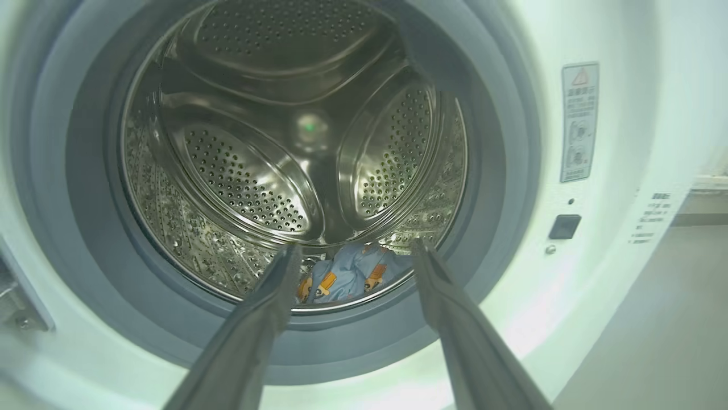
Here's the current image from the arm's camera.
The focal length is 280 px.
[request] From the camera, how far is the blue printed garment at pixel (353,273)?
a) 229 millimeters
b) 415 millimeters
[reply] b) 415 millimeters
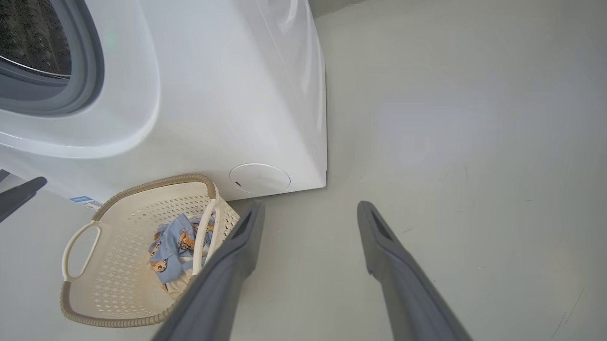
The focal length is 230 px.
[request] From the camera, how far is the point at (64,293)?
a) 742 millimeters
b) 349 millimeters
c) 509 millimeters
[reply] b) 349 millimeters
